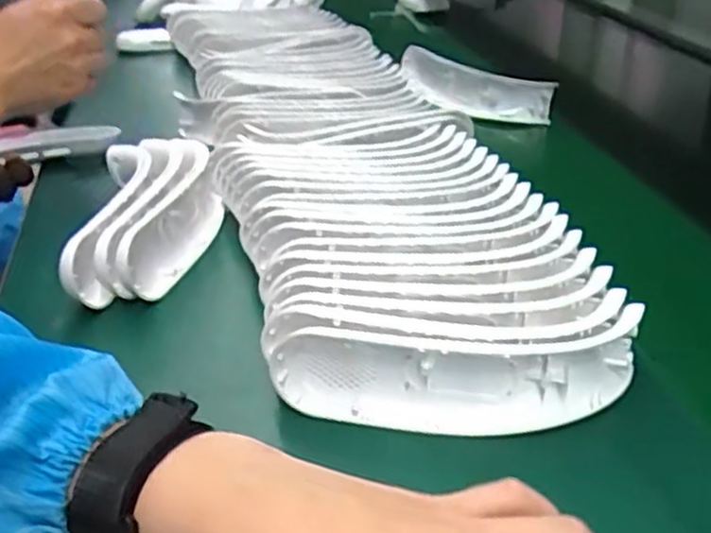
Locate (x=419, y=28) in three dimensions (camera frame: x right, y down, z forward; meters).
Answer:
(0.105, -0.391, 1.239)

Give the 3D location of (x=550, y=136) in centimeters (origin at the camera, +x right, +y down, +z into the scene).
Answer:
(20.7, -13.8, 79.7)

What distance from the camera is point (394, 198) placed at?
1.751 feet

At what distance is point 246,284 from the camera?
21.34 inches

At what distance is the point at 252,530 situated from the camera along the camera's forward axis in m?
0.237

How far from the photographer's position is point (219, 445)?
26.8 centimetres

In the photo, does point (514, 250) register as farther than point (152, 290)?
No

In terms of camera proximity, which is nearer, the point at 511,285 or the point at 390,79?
the point at 511,285

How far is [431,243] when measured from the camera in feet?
1.570

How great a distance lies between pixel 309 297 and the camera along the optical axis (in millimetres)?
421

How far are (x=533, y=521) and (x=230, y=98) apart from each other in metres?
0.549

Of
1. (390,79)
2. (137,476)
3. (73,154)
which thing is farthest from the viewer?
(390,79)

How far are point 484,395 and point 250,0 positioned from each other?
0.823 m

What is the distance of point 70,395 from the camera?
11.02 inches

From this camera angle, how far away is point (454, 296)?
41.8 centimetres

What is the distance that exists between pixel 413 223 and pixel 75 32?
1.107 feet

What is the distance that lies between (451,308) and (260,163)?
0.227 meters

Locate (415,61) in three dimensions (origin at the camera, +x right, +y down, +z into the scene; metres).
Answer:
(0.069, -0.236, 0.867)

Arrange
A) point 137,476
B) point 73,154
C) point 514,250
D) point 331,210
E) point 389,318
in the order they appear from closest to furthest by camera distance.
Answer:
point 137,476 < point 389,318 < point 514,250 < point 331,210 < point 73,154

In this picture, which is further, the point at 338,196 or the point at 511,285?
the point at 338,196

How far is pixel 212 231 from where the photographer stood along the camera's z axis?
591 millimetres

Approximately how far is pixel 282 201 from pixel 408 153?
13.3 cm
